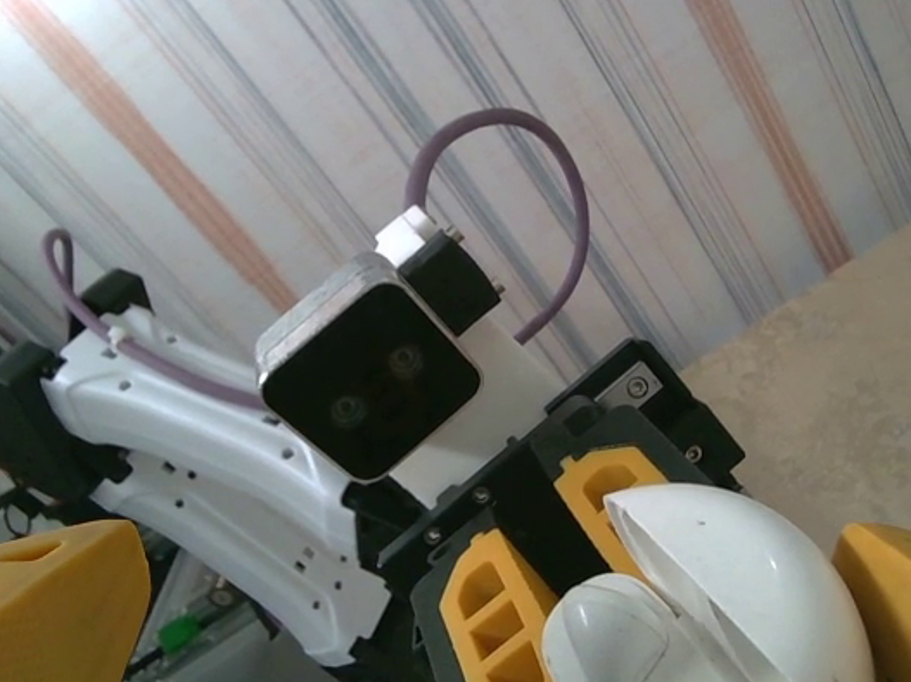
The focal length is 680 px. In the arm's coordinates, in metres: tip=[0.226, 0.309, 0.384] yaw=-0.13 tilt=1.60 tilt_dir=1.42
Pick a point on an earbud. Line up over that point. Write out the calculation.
Earbud: pixel (623, 650)
Spot straight below the gripper: (559, 640)
Gap right in the picture ≈ 0.010 m
Gap up in the picture ≈ -0.006 m
Picture right, in the arm's axes = (cos(yaw), sin(yaw)) = (cos(-0.13), sin(-0.13)) = (0.992, -0.130)
Picture up, in the arm's axes = (-sin(yaw), cos(yaw)) = (0.130, 0.992)
Move = gap right × picture right + gap up × picture up = 0.010 × (0.992, -0.130) + (-0.006) × (0.130, 0.992) = (0.009, -0.007) m
Target = tip + move = (0.226, 0.309) + (0.009, -0.007) = (0.235, 0.302) m
Distance to move = √(0.009² + (-0.007)²) = 0.011 m
Lined up before moving (within 0.02 m)? 0.011 < 0.02, so yes
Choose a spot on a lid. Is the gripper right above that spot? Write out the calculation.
Lid: pixel (761, 591)
Spot straight below the gripper: (559, 640)
Gap right in the picture ≈ 0.031 m
Gap up in the picture ≈ -0.011 m (as if seen from straight overhead; perspective puts the point's pixel above the landing spot)
Picture right, in the arm's axes = (cos(yaw), sin(yaw)) = (cos(-0.13), sin(-0.13)) = (0.992, -0.130)
Picture up, in the arm's axes = (-sin(yaw), cos(yaw)) = (0.130, 0.992)
Move = gap right × picture right + gap up × picture up = 0.031 × (0.992, -0.130) + (-0.011) × (0.130, 0.992) = (0.029, -0.015) m
Target = tip + move = (0.226, 0.309) + (0.029, -0.015) = (0.255, 0.294) m
Distance to move = √(0.029² + (-0.015)²) = 0.033 m
Lined up (within 0.02 m)? 0.033 ≥ 0.02, so no
